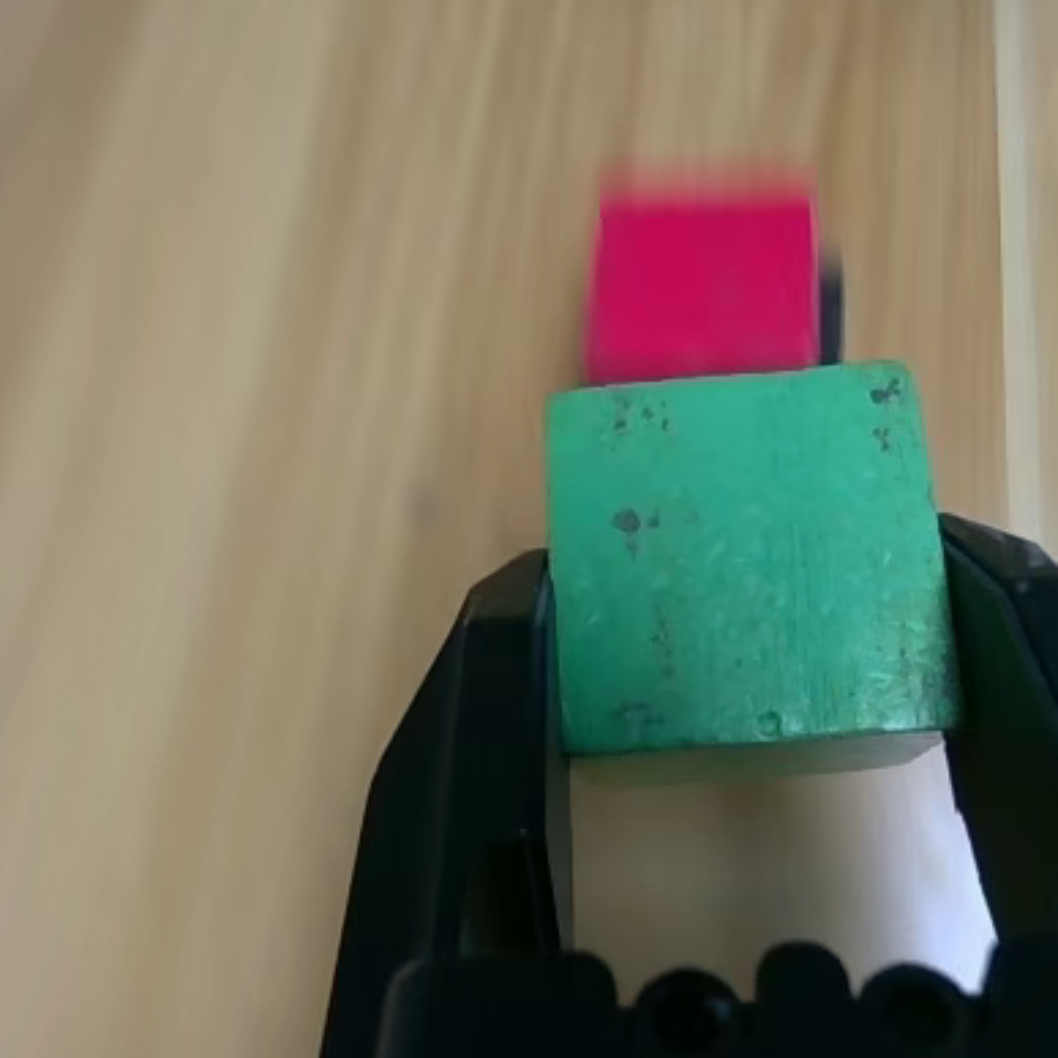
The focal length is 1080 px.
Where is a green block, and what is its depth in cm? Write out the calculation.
Position in the image: (748, 565)
Opposite edges: (556, 593), (942, 558)
Size in the image = √((942 - 556)² + (593 - 558)²) = 388 px
True size ≈ 4.1 cm
Distance from the camera = focal length · true size / size in the image = 1080 · 4.1 / 388 = 11.4 cm
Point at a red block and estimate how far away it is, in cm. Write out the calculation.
Position in the image: (704, 271)
Opposite edges: (592, 287), (816, 279)
Size in the image = √((816 - 592)² + (287 - 279)²) = 224 px
True size ≈ 3.9 cm
Distance from the camera = focal length · true size / size in the image = 1080 · 3.9 / 224 = 18.8 cm
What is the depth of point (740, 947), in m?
0.184
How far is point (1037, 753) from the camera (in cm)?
9.2
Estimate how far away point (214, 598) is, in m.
0.224
